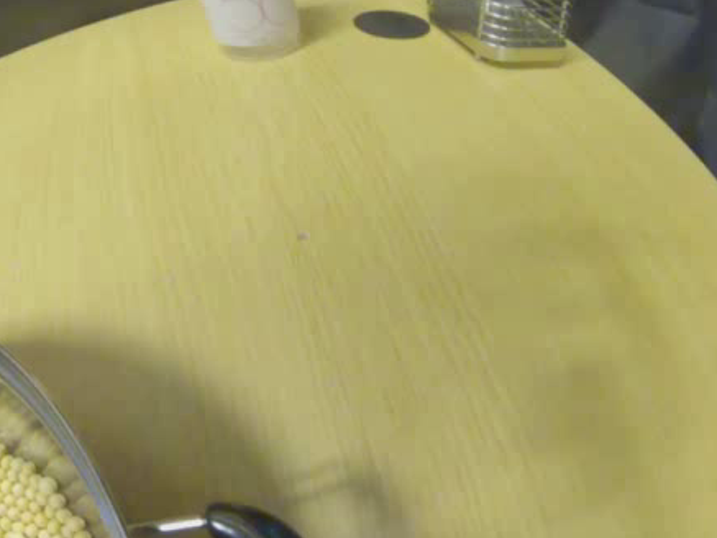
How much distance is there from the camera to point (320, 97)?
1.033ft

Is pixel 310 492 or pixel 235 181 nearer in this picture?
pixel 310 492

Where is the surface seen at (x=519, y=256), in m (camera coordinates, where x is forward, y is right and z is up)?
(0.244, 0.076, 0.009)

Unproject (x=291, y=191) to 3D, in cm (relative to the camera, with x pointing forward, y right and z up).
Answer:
(26.5, -3.2, 4.5)

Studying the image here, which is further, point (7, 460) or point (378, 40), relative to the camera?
point (378, 40)

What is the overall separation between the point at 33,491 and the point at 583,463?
0.226m

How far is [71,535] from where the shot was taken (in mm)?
155

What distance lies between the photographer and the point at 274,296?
0.745ft

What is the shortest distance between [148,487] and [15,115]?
1.093 ft

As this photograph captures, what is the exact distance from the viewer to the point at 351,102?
311 millimetres

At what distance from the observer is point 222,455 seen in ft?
0.601

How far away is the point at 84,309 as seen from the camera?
0.729 ft

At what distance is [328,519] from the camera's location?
6.70 inches

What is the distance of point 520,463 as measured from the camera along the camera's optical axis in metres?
0.186

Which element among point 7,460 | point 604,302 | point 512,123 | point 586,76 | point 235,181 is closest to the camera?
point 7,460

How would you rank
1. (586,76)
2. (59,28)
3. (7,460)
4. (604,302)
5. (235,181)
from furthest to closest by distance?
(59,28)
(586,76)
(235,181)
(604,302)
(7,460)

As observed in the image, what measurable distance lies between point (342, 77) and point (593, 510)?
30.5 centimetres

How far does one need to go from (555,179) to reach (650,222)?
0.196 ft

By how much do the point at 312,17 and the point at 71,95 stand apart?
0.654 feet

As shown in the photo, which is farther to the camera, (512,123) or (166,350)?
(512,123)

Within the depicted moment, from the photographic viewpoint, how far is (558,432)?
0.194m

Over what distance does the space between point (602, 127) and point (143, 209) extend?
0.287 metres

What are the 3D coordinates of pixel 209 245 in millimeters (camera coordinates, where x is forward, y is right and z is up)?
(244, -70, 14)
